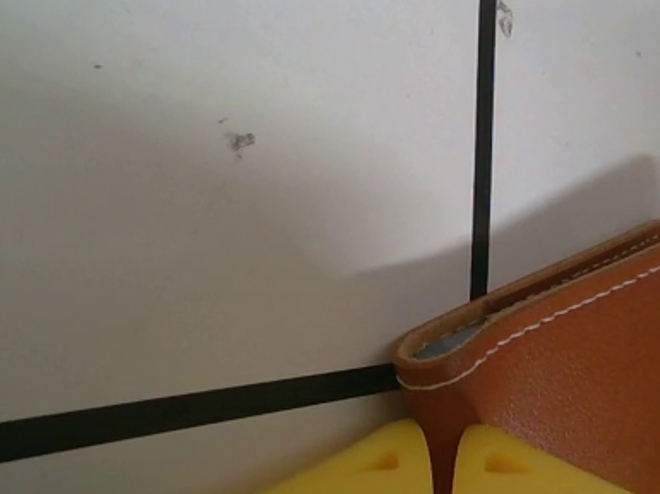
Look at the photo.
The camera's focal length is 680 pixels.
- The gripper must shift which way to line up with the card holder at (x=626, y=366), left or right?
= right
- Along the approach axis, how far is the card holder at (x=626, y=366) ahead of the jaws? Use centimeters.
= 1.8
